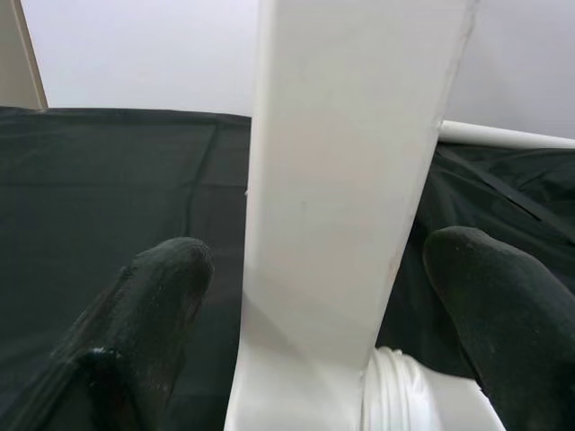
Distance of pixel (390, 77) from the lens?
approximately 7.1 centimetres

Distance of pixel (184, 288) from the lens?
approximately 7.9 centimetres

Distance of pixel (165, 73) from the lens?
approximately 55.9 centimetres

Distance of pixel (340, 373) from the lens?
approximately 10.2 centimetres

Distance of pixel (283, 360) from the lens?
approximately 10.2 centimetres

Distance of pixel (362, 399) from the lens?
approximately 10.5 centimetres

